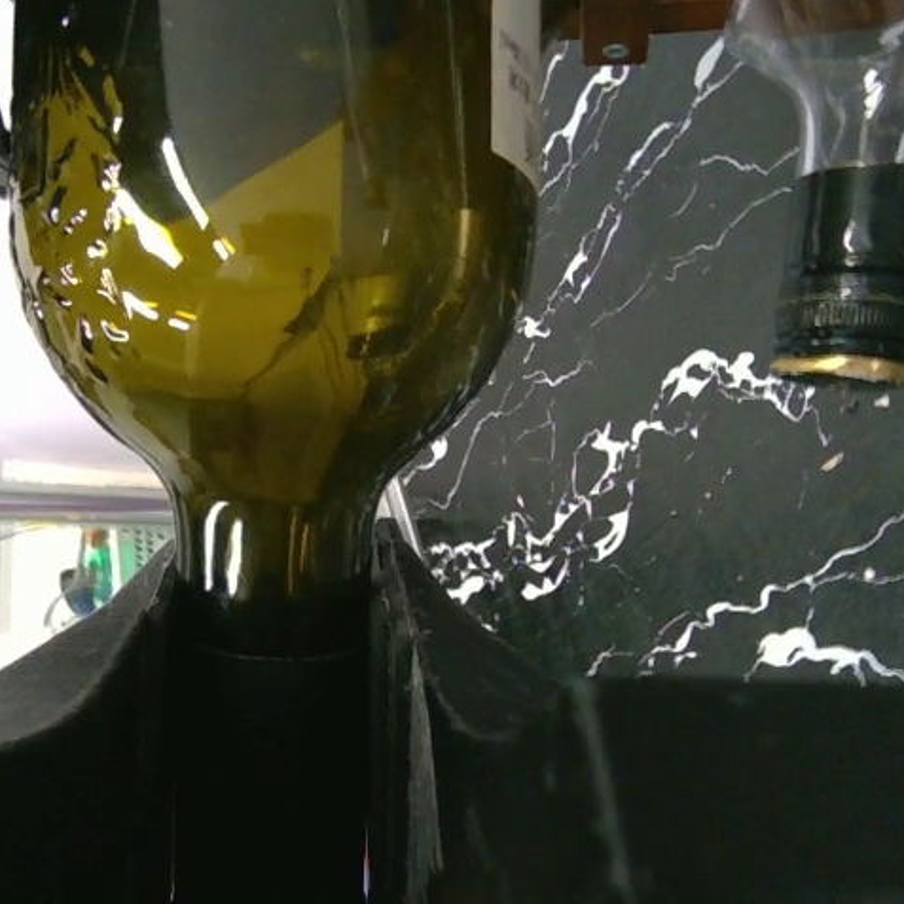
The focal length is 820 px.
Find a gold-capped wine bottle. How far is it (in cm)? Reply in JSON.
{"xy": [277, 146], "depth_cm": 9.0}
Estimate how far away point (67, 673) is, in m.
0.082
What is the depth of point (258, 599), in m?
0.111
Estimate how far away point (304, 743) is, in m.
0.111
